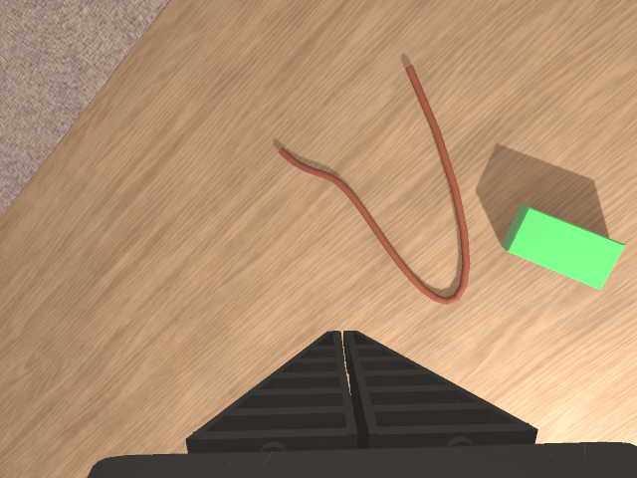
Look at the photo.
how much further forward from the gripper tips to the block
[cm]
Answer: 16.9
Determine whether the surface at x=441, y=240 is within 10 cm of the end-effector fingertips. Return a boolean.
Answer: false
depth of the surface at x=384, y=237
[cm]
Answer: 37.4
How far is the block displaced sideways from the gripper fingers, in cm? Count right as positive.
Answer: +16.7
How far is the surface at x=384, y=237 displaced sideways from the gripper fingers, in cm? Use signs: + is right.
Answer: +5.2
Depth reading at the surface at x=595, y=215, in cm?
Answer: 34.0
